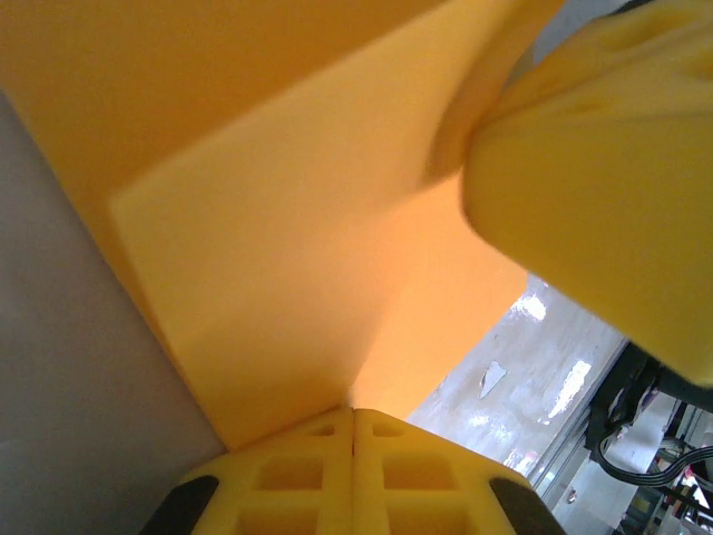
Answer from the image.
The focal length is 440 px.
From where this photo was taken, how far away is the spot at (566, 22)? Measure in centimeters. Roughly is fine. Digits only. 10
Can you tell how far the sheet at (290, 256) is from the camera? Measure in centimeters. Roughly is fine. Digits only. 6
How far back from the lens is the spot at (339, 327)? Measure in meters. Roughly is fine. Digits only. 0.08
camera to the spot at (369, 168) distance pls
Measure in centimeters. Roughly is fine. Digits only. 7
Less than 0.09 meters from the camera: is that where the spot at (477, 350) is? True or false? false
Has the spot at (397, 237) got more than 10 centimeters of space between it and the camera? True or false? false
